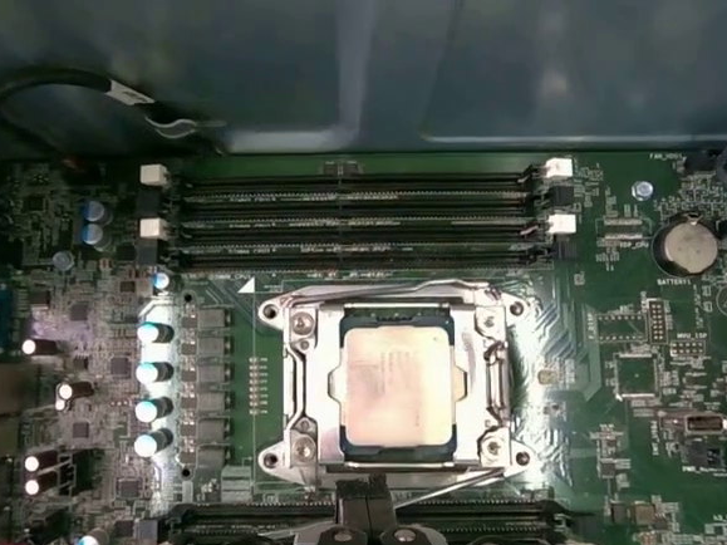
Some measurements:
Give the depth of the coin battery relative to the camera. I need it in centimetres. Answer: Around 18.7 centimeters.
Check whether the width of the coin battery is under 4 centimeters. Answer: Yep.
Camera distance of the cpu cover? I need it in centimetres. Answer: Around 18.3 centimeters.
